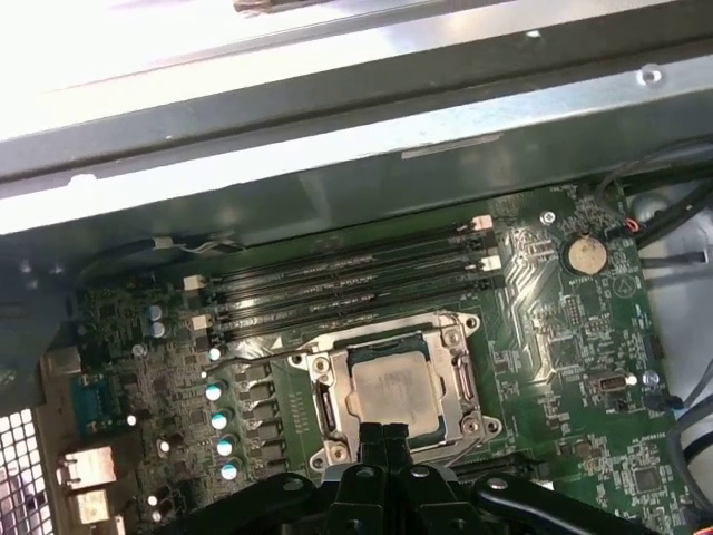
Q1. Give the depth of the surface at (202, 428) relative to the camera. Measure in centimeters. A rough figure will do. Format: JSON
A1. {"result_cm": 23}

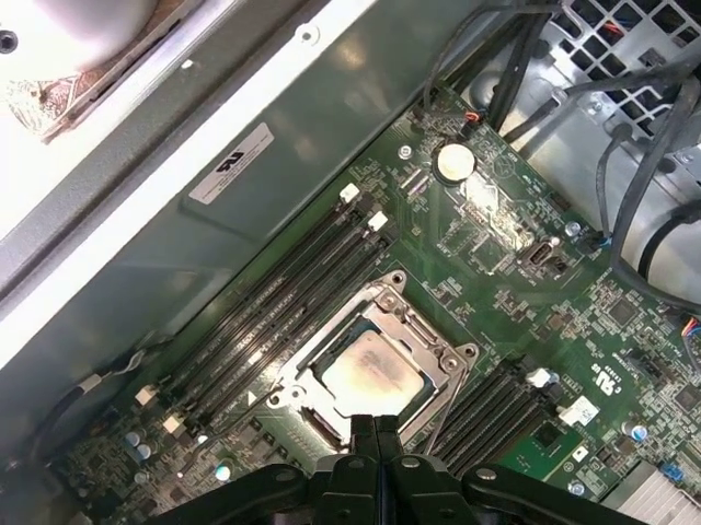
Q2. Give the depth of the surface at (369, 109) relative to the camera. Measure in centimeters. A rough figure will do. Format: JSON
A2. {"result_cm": 20}

